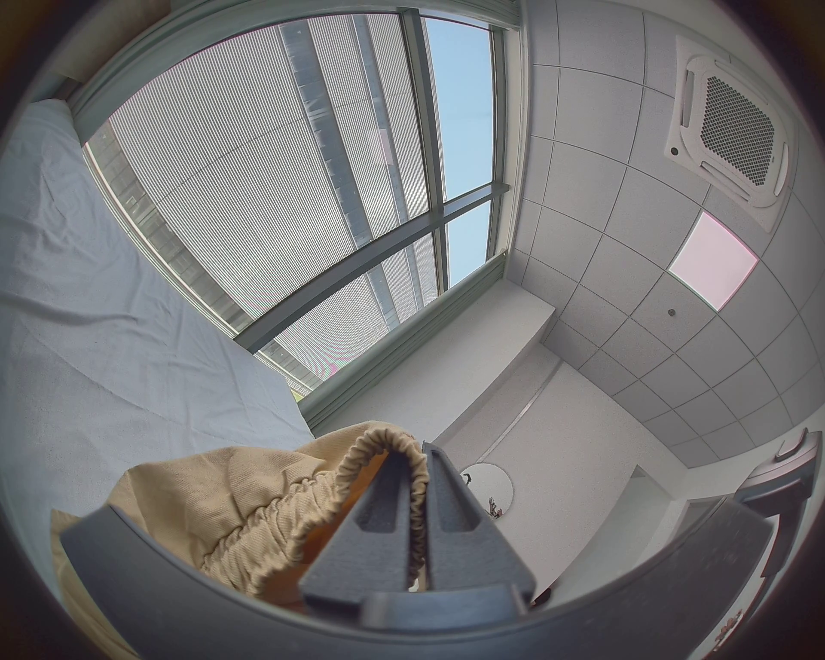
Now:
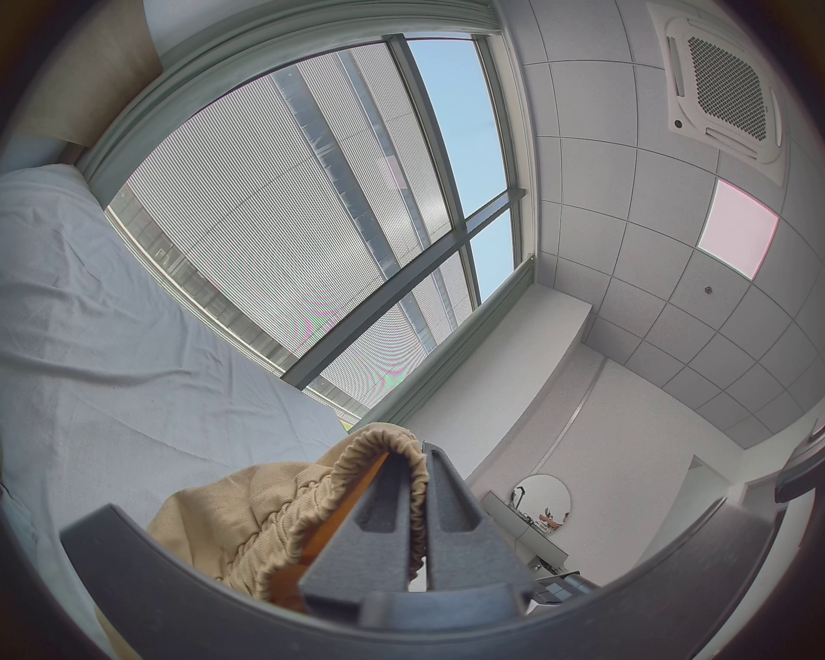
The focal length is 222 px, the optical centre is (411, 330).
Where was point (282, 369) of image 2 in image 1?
[236, 330]
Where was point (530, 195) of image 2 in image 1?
[513, 192]
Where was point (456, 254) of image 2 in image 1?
[429, 236]
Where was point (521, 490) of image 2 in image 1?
[467, 477]
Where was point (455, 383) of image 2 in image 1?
[411, 364]
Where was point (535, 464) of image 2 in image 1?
[481, 453]
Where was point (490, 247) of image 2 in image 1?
[465, 235]
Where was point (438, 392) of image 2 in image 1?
[393, 372]
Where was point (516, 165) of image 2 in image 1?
[505, 160]
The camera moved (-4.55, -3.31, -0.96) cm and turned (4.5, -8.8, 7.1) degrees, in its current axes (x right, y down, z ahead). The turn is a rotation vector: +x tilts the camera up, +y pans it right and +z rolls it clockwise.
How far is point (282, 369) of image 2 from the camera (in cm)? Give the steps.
In image 1: (236, 330)
Lens distortion: too large to triangulate
Estimated depth ≈ 128.4 cm
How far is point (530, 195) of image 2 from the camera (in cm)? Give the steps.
In image 1: (513, 192)
Lens distortion: too large to triangulate
Estimated depth ≈ 181.3 cm
